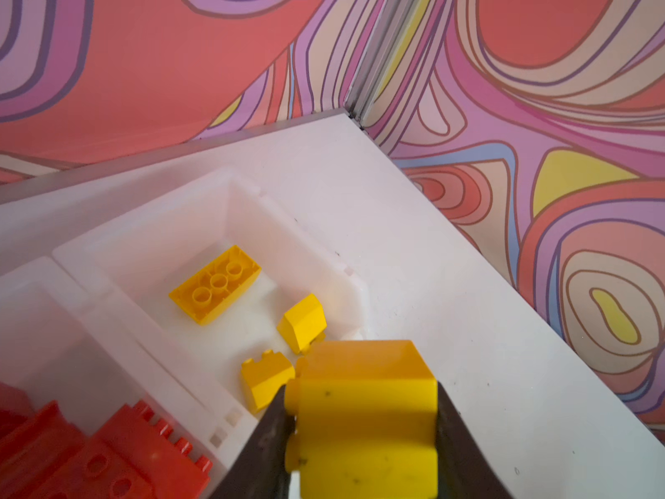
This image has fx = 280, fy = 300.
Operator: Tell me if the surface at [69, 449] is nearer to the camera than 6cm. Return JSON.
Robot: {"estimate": false}
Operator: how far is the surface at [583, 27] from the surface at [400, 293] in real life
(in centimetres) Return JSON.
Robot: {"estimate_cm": 34.7}
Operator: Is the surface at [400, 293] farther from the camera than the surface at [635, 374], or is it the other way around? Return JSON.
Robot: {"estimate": "surface at [635, 374]"}
